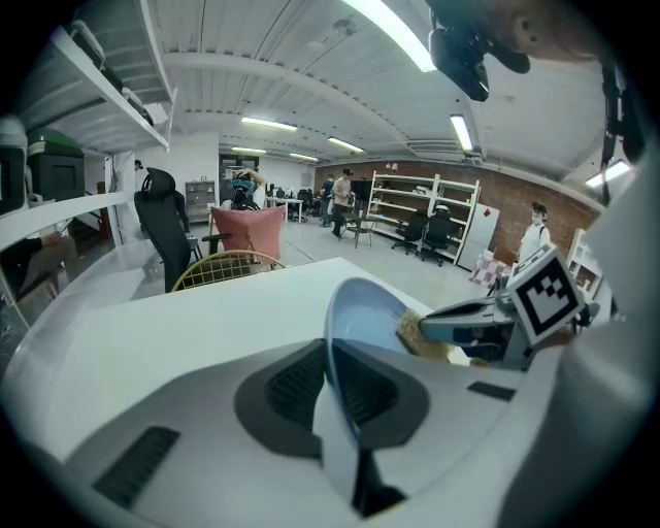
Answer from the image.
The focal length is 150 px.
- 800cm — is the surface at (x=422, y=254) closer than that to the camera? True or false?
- true
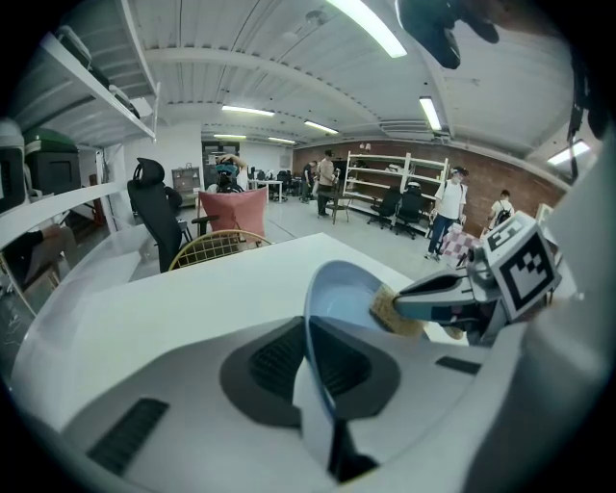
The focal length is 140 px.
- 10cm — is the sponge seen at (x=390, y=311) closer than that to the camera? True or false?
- false
